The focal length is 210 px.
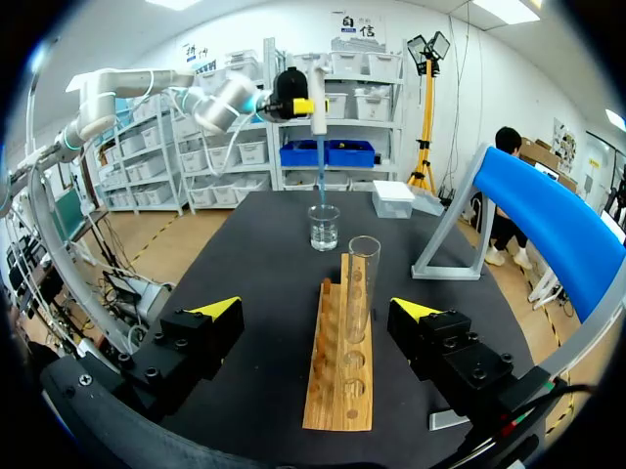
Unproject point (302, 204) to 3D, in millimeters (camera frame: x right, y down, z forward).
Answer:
(-45, -75, 648)

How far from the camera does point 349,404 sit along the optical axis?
13.0 centimetres

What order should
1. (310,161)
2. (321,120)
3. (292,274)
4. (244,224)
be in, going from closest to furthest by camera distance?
1. (321,120)
2. (292,274)
3. (244,224)
4. (310,161)

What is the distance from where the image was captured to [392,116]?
5.988 feet

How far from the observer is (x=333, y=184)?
6.844 ft

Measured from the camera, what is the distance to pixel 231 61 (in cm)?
135.7

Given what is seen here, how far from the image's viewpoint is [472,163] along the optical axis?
23.7 cm

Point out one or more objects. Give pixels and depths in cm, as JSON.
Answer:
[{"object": "tube", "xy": [361, 285], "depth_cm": 13.4}]

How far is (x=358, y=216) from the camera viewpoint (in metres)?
0.573

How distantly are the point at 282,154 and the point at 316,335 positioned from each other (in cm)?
172.1

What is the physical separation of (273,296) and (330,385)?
18.8cm

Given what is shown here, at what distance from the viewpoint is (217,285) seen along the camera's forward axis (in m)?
0.362

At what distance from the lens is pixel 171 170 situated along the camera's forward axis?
205.4cm

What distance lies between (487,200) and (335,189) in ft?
5.660

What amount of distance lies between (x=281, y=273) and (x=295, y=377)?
210 millimetres

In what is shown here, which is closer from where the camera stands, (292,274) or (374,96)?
(292,274)

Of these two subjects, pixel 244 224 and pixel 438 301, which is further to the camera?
pixel 244 224

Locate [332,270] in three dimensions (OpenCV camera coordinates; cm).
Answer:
(2.9, 8.2, 39.9)
